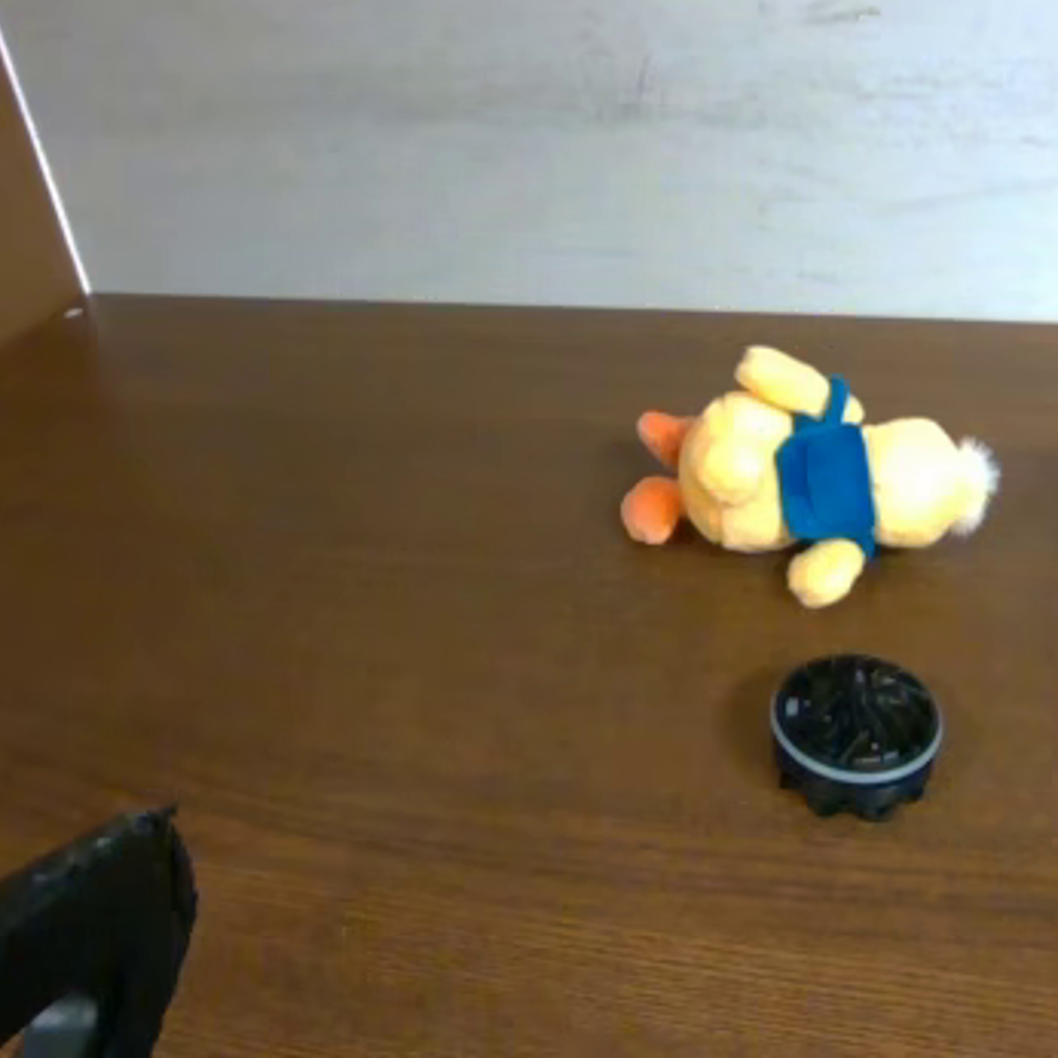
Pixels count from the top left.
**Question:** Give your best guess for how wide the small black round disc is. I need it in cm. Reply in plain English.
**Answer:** Looks like 5.1cm.

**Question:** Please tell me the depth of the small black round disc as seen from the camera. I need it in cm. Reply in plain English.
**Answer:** Its depth is about 30.1cm.

